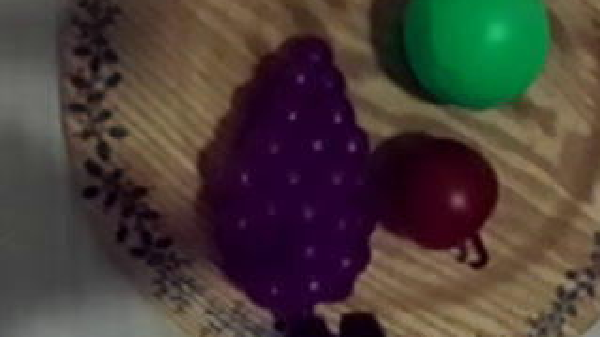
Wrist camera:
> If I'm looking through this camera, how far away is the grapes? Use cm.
29.5 centimeters.
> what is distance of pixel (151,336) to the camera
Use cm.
33.9 centimeters.
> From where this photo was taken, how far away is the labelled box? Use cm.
I can't tell, because I don't see any labelled box.
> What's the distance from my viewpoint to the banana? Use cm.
I don't see any banana in this image.
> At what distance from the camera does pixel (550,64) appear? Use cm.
36.1 centimeters.
